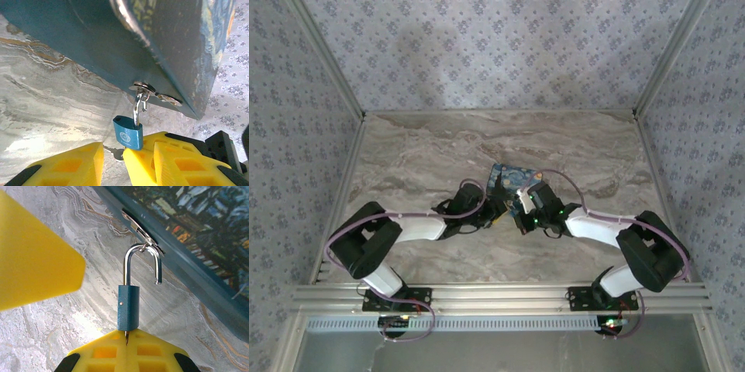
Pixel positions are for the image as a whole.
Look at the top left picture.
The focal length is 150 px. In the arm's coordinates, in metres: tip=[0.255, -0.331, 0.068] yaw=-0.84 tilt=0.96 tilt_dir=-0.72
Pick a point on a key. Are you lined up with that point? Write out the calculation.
Key: at (116, 155)
Where the gripper would land if it went straight down: (74, 124)
Gap right in the image ≈ 0.050 m
Gap up in the image ≈ -0.068 m
Image right, in the arm's axes = (cos(yaw), sin(yaw)) = (cos(-0.84), sin(-0.84)) = (0.667, -0.745)
Image up, in the arm's axes = (-sin(yaw), cos(yaw)) = (0.745, 0.667)
Move = gap right * image right + gap up * image up = 0.050 * (0.667, -0.745) + (-0.068) * (0.745, 0.667) = (-0.017, -0.083) m
New position = tip + move = (0.255, -0.331) + (-0.017, -0.083) = (0.238, -0.414) m
Distance to move = sqrt((-0.017)^2 + (-0.083)^2) = 0.085 m
Lined up (within 0.02 m)? 0.085 >= 0.02, so no
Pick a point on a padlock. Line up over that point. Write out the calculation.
Padlock: at (127, 133)
Where the gripper would land if it went straight down: (74, 124)
Gap right in the image ≈ 0.019 m
Gap up in the image ≈ -0.003 m
Image right, in the arm's axes = (cos(yaw), sin(yaw)) = (cos(-0.84), sin(-0.84)) = (0.667, -0.745)
Image up, in the arm's axes = (-sin(yaw), cos(yaw)) = (0.745, 0.667)
Move = gap right * image right + gap up * image up = 0.019 * (0.667, -0.745) + (-0.003) * (0.745, 0.667) = (0.010, -0.016) m
New position = tip + move = (0.255, -0.331) + (0.010, -0.016) = (0.265, -0.347) m
Distance to move = sqrt(0.010^2 + (-0.016)^2) = 0.019 m
Already lined up (within 0.02 m)? 0.019 < 0.02, so yes
